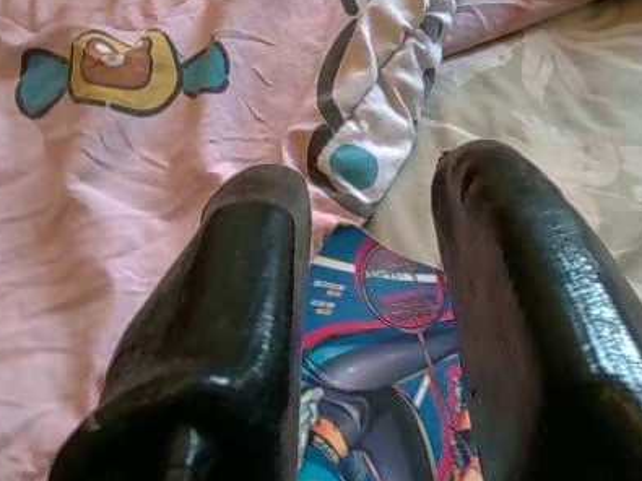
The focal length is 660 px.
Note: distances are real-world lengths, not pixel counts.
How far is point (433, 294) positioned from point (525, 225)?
0.816 ft

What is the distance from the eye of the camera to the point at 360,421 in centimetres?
27.9

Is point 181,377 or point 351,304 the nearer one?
point 181,377

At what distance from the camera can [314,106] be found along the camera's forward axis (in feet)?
1.268

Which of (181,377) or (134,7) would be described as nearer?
(181,377)

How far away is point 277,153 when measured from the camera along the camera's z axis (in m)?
0.373

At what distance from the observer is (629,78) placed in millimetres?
427

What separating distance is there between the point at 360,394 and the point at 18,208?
0.688 feet

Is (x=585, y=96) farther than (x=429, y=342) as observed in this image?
Yes

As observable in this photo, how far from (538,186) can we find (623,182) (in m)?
0.328

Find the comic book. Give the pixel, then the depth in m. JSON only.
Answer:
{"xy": [392, 372], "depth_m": 0.292}

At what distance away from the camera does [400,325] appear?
0.307 metres

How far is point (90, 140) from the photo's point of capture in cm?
37.6

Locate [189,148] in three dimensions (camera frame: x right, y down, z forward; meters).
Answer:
(-0.074, -0.051, 0.373)

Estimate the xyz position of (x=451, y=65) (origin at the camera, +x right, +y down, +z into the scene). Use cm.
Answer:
(8.8, -11.9, 44.5)

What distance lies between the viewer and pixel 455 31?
443 millimetres

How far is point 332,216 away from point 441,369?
0.338 feet

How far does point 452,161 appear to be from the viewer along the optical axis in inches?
3.96
